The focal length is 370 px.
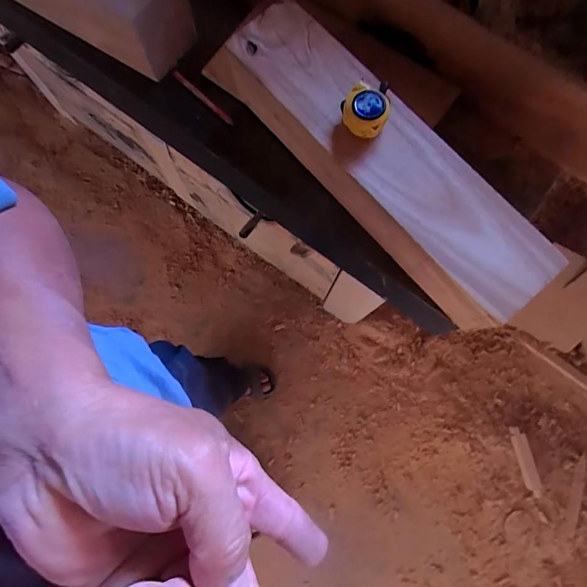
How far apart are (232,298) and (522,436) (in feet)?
3.606

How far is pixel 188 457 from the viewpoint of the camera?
0.491 feet

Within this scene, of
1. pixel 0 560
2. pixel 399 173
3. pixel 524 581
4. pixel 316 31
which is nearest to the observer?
pixel 0 560

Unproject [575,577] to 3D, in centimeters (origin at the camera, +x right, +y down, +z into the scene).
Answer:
(86.3, 86.9, 117.1)

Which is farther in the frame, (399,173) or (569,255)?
(569,255)

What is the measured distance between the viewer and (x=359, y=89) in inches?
17.97

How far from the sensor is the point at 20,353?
7.21 inches

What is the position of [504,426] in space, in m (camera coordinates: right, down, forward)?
(0.709, 0.446, 1.271)

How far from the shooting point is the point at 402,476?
1245 millimetres

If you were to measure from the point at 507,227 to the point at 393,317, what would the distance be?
0.911 m

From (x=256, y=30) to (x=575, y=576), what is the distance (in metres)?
1.678

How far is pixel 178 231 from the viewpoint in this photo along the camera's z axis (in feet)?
4.949

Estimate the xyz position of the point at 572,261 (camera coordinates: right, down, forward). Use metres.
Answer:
(0.913, -0.107, 1.218)

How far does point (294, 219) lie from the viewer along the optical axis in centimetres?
69.5

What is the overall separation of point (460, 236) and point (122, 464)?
43.9cm

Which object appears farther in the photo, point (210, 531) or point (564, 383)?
point (564, 383)

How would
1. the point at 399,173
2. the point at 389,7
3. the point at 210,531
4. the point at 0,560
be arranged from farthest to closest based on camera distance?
1. the point at 389,7
2. the point at 399,173
3. the point at 0,560
4. the point at 210,531

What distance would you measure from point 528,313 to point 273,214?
107.8 cm

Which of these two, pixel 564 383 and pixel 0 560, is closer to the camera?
pixel 0 560

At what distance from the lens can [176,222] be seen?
1.519 metres

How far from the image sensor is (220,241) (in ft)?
4.733

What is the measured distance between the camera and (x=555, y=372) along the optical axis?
4.309 ft

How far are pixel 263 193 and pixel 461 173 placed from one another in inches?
13.48
